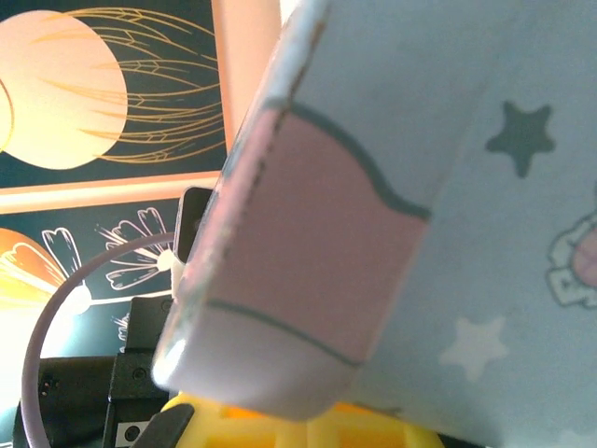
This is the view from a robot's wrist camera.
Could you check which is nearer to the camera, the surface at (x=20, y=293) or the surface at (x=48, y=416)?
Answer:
the surface at (x=48, y=416)
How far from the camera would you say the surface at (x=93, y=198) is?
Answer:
25.6 inches
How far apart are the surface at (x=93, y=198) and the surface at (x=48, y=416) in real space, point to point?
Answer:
21.1 inches
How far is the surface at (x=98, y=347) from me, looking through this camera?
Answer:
27.0 inches
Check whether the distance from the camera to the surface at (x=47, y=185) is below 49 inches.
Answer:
yes
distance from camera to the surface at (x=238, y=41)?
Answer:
25.9 inches
